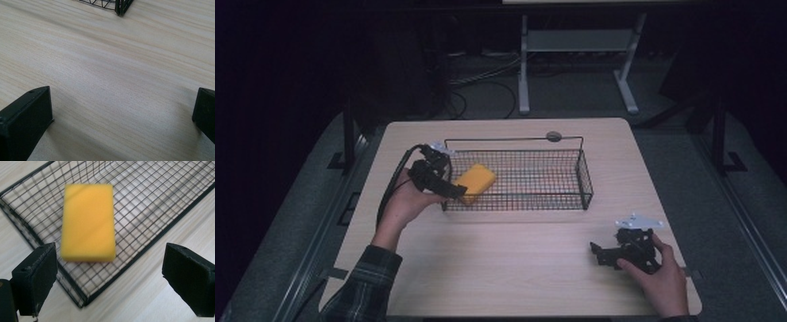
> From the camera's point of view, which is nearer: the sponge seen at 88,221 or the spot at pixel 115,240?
The sponge seen at 88,221
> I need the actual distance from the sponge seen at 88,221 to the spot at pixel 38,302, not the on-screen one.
About 133 millimetres
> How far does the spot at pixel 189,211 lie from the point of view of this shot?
About 242 millimetres
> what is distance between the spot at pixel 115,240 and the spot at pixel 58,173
About 155 millimetres
